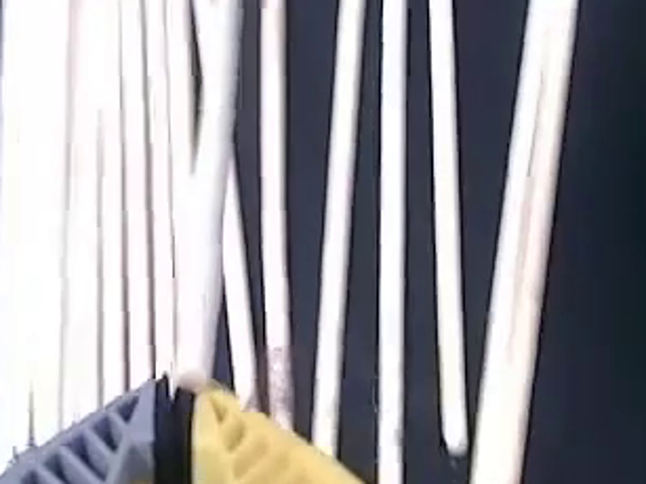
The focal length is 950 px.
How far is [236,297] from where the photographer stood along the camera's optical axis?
0.837 feet

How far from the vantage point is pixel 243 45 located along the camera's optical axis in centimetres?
26.1

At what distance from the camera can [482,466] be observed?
25.0 cm

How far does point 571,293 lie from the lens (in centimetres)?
25.5

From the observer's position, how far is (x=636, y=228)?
0.26 meters

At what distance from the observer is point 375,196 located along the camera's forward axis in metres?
0.26

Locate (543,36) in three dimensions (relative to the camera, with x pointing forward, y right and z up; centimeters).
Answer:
(25.8, 5.7, 5.3)

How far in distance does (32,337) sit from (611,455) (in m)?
0.15

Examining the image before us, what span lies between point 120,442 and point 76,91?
0.17m

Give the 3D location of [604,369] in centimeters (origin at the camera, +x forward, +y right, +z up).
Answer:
(25.4, 7.1, -3.3)

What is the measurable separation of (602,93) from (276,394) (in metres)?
0.12

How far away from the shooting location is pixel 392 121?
0.841 ft

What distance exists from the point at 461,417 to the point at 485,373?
1.3cm

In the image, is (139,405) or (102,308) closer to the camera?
(139,405)

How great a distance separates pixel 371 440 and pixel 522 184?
0.08 metres

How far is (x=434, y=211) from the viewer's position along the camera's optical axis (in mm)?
256

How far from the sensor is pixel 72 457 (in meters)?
0.11

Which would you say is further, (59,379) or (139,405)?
(59,379)

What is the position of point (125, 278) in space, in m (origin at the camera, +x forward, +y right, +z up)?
(0.258, -0.054, -0.010)

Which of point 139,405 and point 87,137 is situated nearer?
point 139,405

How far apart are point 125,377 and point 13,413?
0.03 meters
